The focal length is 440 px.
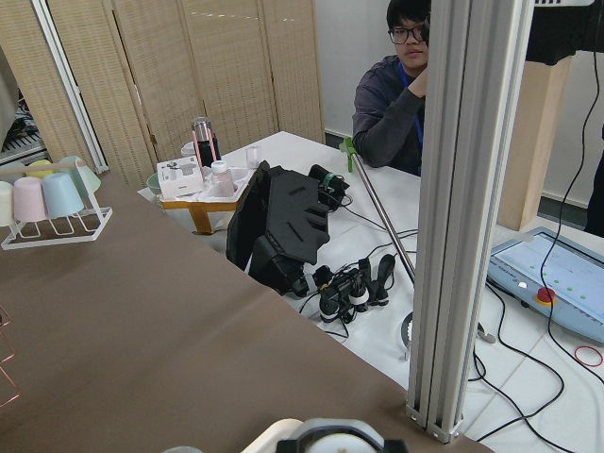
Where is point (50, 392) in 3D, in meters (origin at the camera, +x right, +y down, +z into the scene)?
(-0.392, 0.259, 0.675)

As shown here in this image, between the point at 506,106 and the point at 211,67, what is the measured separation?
79.14 inches

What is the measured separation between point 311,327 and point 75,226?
70.5cm

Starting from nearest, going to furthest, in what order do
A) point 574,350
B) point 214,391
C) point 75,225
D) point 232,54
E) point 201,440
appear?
point 201,440, point 214,391, point 574,350, point 75,225, point 232,54

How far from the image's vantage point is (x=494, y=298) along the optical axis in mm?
881

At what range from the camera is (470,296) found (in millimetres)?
408

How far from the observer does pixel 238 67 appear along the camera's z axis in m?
2.23

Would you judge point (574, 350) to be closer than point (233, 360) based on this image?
No

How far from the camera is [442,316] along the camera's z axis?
1.467ft

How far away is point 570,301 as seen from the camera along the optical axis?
2.669 feet

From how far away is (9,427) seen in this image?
628 mm

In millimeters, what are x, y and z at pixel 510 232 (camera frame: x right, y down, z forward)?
(496, 18, 1045)

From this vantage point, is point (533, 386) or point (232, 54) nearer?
point (533, 386)

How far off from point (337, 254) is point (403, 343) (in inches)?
11.92

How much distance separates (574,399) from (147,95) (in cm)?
186.9

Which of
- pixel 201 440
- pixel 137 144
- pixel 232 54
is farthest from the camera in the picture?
pixel 232 54

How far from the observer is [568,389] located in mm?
698

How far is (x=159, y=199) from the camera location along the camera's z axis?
1.16 m

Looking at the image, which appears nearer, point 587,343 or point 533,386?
point 533,386

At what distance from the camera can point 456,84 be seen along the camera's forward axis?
33.2cm

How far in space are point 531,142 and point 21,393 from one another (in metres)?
1.05

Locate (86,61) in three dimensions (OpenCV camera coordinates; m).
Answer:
(-0.836, -0.630, 1.680)

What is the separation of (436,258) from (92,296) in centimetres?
70.3
